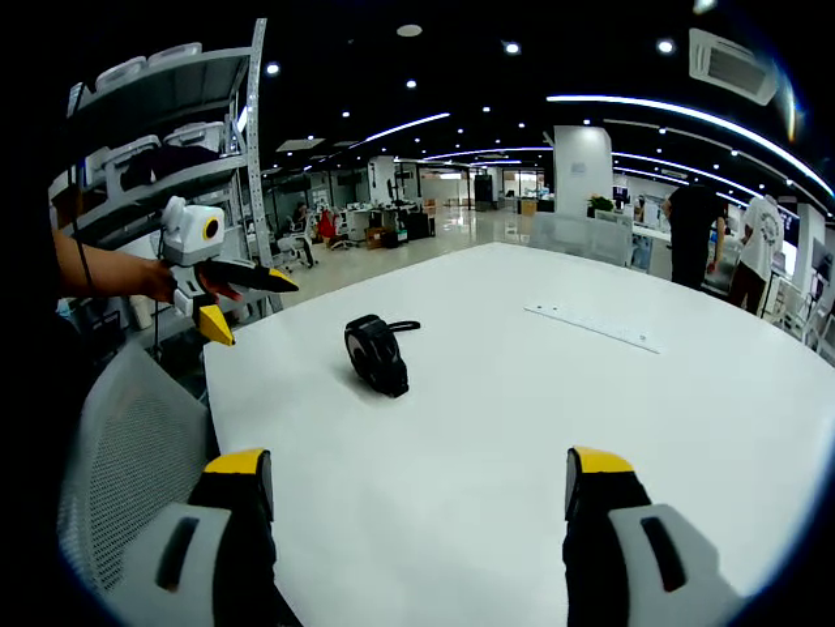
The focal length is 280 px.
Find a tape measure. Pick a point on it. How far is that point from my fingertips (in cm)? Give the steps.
Where the fingertips would meet: at (430, 449), depth ≈ 12.5 cm
Tape measure: at (379, 353), depth ≈ 32.6 cm
Forward = object depth − fingertip depth = 32.6 − 12.5 = 20.1 cm
Right of the fingertips ≈ -5.6 cm
Down from the fingertips ≈ -2.5 cm
Straight-line distance = √(forward² + right² + down²) = √(20.1² + (-5.6)² + (-2.5)²) = 21.0 cm
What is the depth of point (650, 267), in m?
2.29
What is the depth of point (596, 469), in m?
0.08
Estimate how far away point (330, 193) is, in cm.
526.7
